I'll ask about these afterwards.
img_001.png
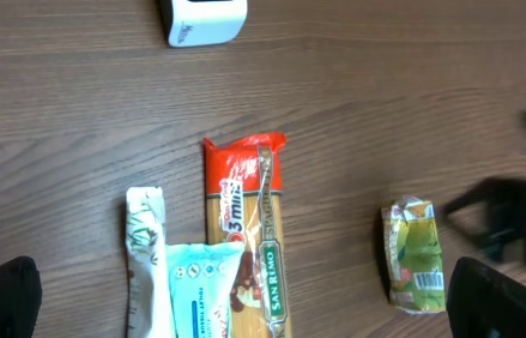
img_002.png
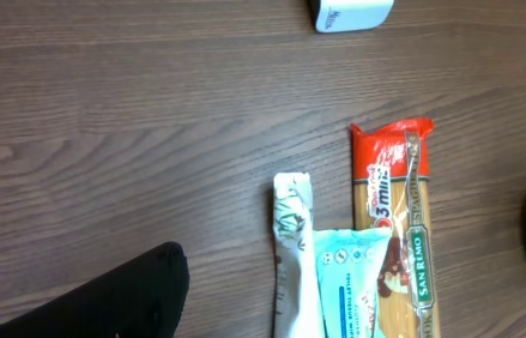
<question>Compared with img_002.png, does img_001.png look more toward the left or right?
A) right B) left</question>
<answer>A)</answer>
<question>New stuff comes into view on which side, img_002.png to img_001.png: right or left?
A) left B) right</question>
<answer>B)</answer>
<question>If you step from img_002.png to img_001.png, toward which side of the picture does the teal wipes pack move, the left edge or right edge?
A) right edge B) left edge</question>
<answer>B)</answer>
